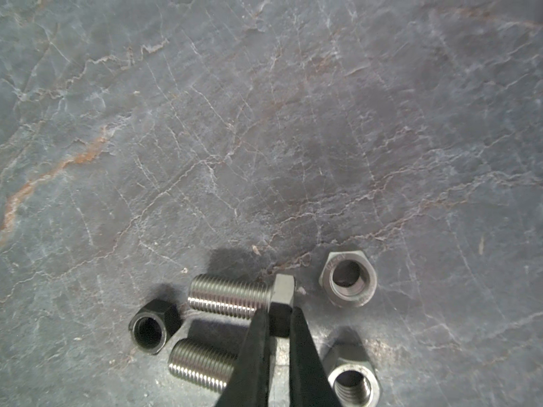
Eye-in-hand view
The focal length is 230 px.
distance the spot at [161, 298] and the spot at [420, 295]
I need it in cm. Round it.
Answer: Approx. 13cm
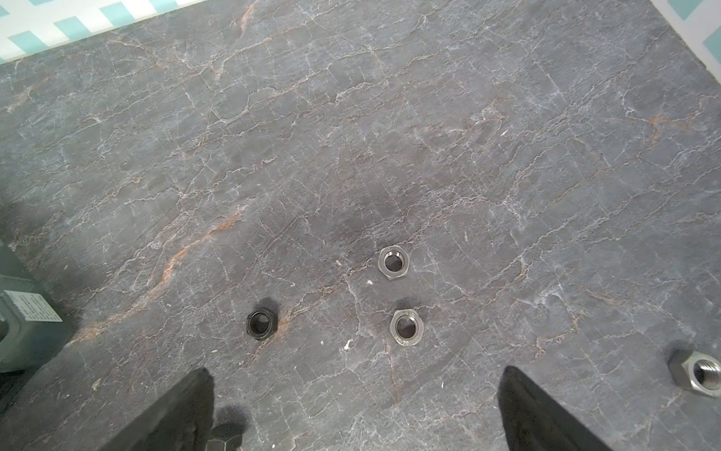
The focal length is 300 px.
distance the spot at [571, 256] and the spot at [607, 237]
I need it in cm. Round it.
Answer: Approx. 3cm
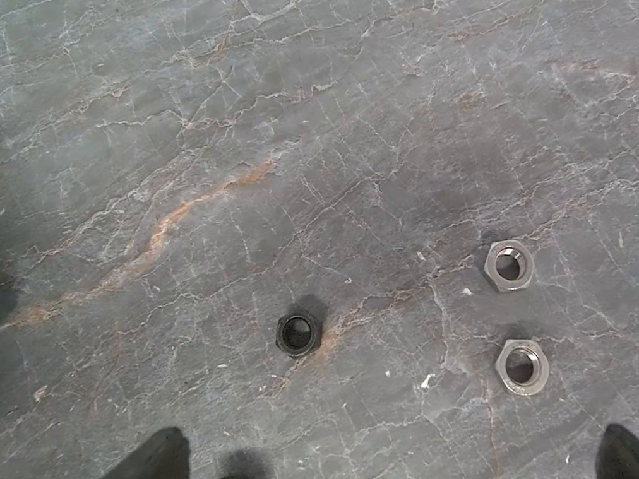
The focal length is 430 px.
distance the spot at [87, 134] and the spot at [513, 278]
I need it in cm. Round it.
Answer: Approx. 27cm
